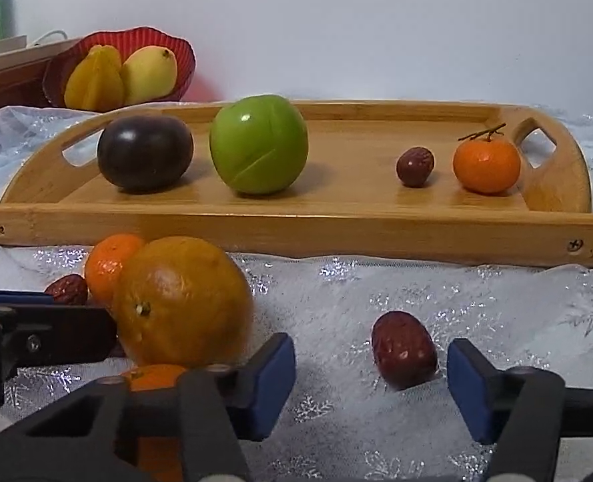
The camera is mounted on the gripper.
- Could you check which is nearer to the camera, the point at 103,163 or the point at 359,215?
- That would be the point at 359,215.
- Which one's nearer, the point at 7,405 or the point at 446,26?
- the point at 7,405
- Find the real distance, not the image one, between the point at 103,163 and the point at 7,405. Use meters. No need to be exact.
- Straight line: 0.19 m.
